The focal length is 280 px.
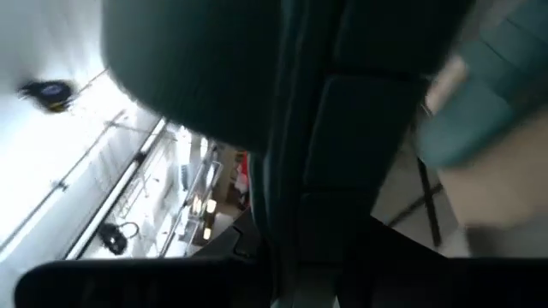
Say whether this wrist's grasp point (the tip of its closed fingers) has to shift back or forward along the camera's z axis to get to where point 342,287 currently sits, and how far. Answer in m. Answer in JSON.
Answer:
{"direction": "back", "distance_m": 0.030}

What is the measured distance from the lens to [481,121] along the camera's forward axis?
1.074 feet

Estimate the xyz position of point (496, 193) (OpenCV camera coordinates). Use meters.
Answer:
(0.251, 0.042, 0.312)

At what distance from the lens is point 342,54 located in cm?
4.7

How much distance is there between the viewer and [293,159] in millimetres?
57

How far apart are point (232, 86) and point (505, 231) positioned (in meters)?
0.35

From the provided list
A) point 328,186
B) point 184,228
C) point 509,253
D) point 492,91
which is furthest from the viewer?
point 184,228

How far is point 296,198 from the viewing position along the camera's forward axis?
0.204 feet

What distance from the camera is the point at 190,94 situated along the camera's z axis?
0.05 metres

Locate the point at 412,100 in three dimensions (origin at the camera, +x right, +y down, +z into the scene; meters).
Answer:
(0.025, -0.010, 0.051)

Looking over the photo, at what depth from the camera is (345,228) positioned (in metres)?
0.07

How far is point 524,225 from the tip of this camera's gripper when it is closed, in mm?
285

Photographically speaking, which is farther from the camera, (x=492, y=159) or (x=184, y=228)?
(x=184, y=228)

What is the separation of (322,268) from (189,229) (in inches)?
146.32

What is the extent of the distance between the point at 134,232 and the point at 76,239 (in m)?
0.67

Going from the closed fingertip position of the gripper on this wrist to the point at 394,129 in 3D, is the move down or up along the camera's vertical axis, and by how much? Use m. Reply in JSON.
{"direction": "up", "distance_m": 0.024}

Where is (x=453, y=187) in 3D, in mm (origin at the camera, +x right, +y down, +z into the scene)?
(247, 43, 383)

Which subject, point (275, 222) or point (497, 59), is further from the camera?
point (497, 59)

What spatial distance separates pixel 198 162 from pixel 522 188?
3597 mm

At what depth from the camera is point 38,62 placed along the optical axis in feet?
6.38

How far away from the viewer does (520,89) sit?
0.28m

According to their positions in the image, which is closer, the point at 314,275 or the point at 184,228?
the point at 314,275

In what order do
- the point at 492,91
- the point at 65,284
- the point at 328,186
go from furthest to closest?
1. the point at 492,91
2. the point at 328,186
3. the point at 65,284

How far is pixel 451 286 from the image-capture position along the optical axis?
0.124ft

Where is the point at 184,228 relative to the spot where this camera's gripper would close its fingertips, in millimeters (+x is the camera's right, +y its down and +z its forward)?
(-1174, 904, 3421)

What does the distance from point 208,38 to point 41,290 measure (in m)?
0.04
